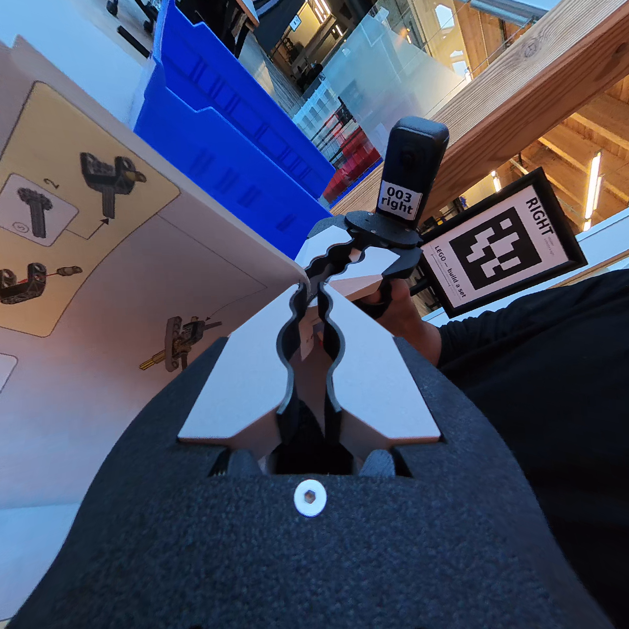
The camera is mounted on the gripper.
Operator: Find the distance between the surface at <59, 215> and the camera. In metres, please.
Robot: 0.112 m
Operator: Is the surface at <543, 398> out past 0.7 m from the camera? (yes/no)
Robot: No
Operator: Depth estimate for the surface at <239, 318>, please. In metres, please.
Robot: 0.167 m
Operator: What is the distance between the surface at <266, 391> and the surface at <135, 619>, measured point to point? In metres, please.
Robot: 0.045 m
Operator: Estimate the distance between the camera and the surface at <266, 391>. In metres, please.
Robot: 0.076 m
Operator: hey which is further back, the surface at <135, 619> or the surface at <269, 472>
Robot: The surface at <269, 472>
